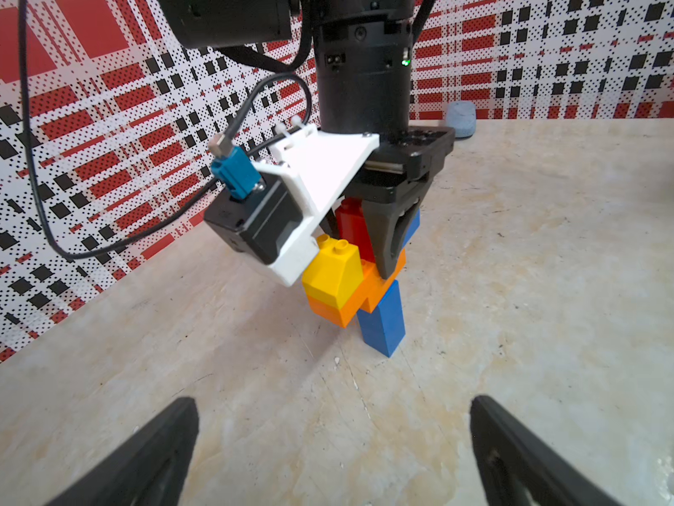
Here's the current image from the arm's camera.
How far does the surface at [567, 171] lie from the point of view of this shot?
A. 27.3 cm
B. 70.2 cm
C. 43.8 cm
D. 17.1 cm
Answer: C.
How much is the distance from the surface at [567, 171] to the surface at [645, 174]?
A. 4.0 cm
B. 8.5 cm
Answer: B.
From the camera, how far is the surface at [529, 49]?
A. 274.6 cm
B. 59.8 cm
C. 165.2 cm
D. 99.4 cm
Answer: B.
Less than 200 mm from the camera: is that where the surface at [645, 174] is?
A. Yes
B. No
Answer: B.
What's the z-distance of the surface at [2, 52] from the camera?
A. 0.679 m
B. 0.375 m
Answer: B.
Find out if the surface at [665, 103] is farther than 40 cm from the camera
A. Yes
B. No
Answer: A.
